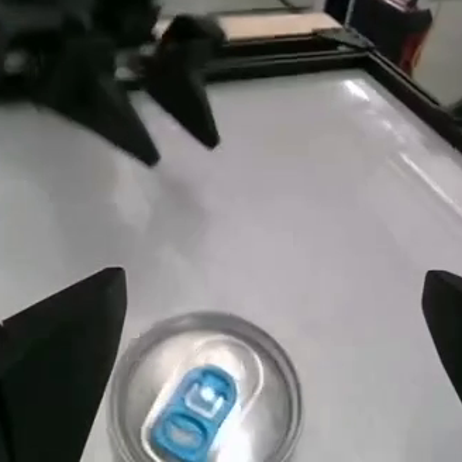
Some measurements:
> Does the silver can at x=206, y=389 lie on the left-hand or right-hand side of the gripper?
left
